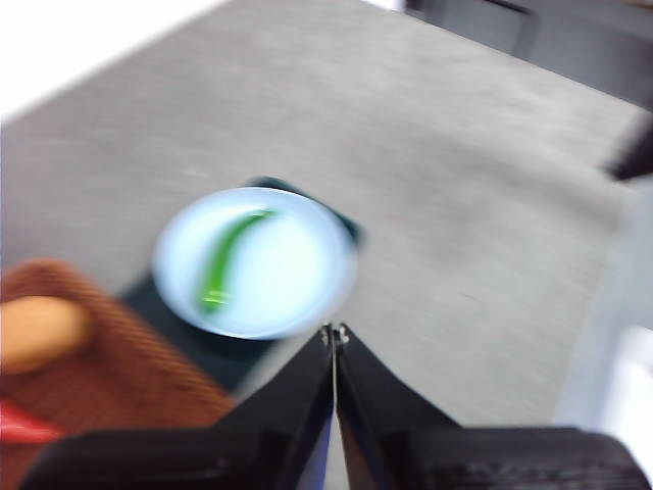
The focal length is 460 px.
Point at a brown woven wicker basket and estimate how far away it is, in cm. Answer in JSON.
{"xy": [130, 380], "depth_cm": 42.6}
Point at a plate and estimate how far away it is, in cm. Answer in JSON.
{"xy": [291, 267], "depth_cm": 52.6}
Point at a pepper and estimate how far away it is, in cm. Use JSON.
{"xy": [21, 428], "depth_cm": 37.7}
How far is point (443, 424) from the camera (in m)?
0.080
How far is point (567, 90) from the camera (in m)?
0.789
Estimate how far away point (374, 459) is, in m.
0.075
